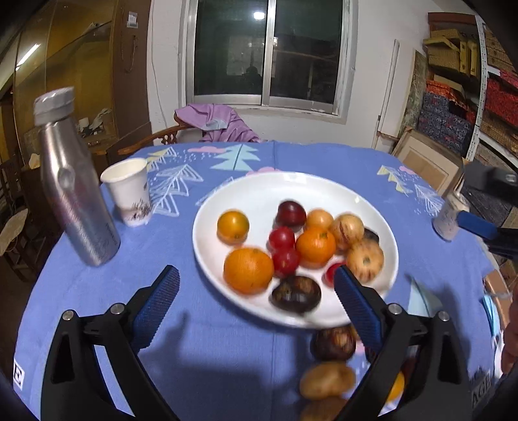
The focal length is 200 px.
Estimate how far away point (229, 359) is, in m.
0.139
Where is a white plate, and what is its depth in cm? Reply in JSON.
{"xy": [258, 195], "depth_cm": 31.0}
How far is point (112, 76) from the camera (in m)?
0.599
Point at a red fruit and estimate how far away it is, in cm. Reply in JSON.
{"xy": [281, 239], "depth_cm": 21.4}
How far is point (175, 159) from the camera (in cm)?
43.6
